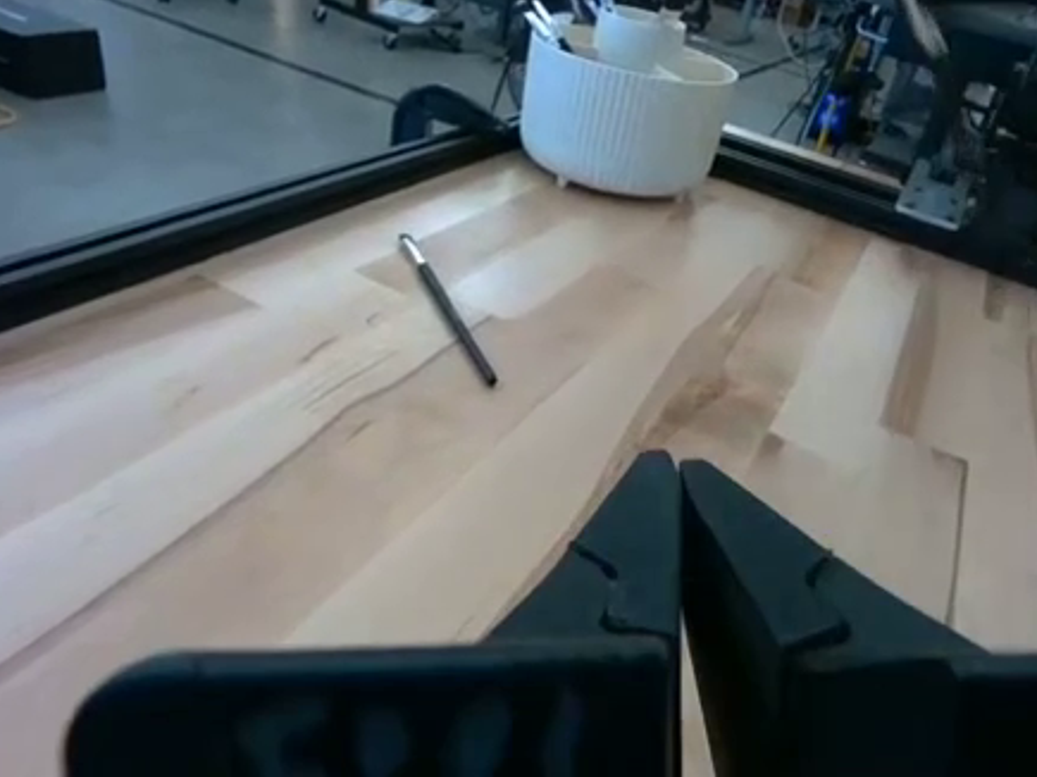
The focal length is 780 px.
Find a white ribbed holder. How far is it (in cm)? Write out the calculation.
Pixel: (621, 125)
Endpoints: (525, 95), (719, 135)
Span in pixels = √((719 − 525)² + (135 − 95)²) = 198 px
Real span ≈ 13.9 cm
Distance = focal length × real span ÷ span in pixels = 780 × 13.9 ÷ 198 = 54.8 cm
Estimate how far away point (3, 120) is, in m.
2.421
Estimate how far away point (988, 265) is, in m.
0.577
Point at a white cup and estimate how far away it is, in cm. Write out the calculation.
Pixel: (637, 39)
Endpoints: (597, 29), (678, 50)
Span in pixels = √((678 − 597)² + (50 − 29)²) = 84 px
Real span ≈ 5.7 cm
Distance = focal length × real span ÷ span in pixels = 780 × 5.7 ÷ 84 = 52.9 cm
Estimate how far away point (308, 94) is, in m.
3.192
